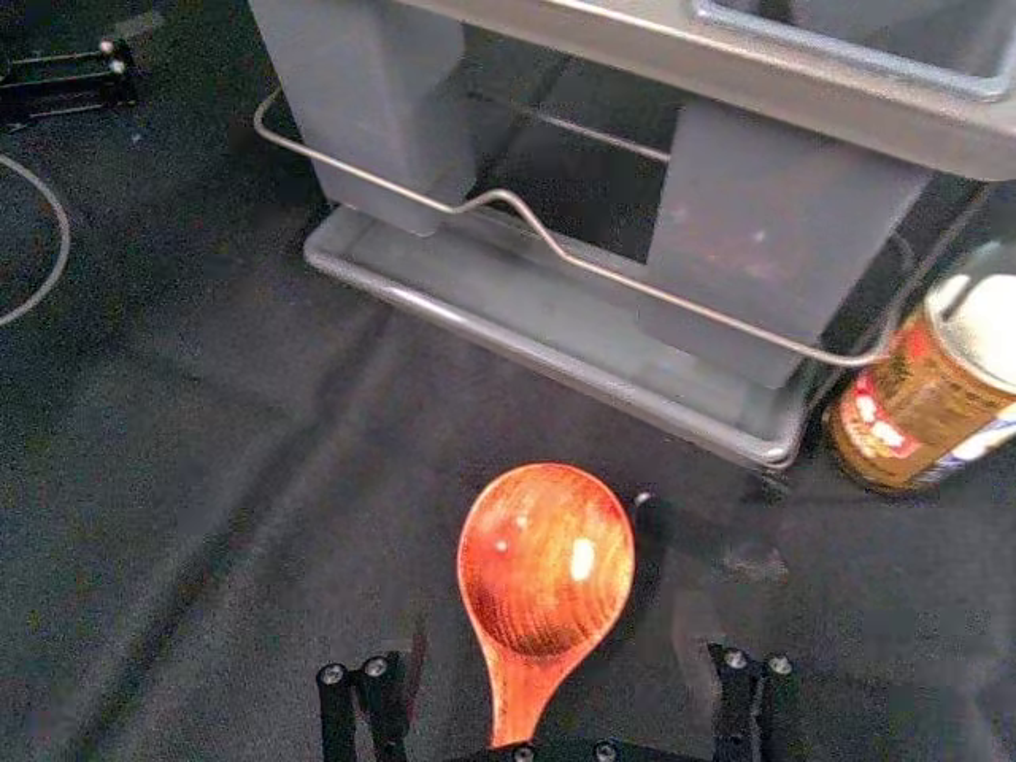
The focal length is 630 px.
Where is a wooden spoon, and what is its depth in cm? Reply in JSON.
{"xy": [543, 559], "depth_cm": 22.2}
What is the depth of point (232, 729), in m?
0.226
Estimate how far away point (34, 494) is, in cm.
27.2
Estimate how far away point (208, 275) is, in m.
0.322
